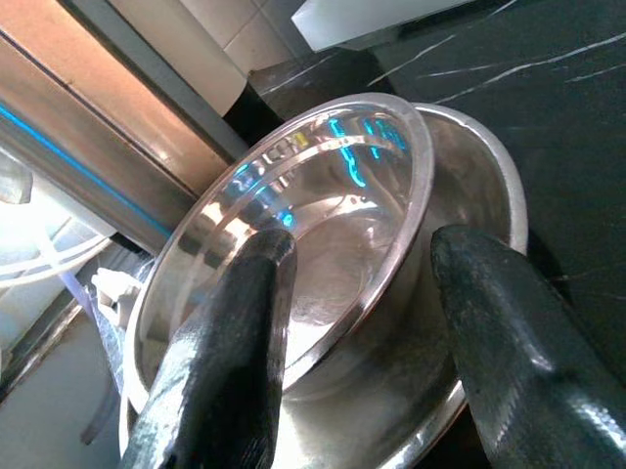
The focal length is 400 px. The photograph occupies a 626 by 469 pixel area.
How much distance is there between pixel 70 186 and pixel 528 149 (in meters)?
0.248

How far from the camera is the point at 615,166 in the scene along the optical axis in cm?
14.3

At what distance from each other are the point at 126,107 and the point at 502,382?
23.7 centimetres

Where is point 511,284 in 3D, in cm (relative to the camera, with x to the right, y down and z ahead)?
(3.4, 1.0, 6.6)

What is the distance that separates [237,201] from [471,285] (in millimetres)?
163

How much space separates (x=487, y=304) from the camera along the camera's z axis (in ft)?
0.221

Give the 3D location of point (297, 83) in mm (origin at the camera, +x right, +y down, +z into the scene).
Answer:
(-12, -144, 395)

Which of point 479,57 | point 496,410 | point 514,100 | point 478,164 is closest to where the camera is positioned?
point 496,410

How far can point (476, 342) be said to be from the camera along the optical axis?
72mm

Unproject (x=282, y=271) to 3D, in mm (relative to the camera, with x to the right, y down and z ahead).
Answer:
(-6, 10, 82)

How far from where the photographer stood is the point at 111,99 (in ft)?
0.741

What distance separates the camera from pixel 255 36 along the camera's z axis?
1.622 feet

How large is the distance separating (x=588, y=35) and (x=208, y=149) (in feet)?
0.717

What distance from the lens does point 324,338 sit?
96 mm

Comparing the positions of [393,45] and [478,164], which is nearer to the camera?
[478,164]

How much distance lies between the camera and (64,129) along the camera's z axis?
0.219 metres

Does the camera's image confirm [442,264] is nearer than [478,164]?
Yes

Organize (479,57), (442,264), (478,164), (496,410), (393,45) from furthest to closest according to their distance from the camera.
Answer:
(393,45), (479,57), (478,164), (442,264), (496,410)

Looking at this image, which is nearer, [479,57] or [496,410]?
[496,410]

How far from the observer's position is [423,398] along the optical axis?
111mm

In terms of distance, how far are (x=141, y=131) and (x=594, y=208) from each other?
0.759 ft

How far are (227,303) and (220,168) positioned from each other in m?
0.205

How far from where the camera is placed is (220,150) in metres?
0.259
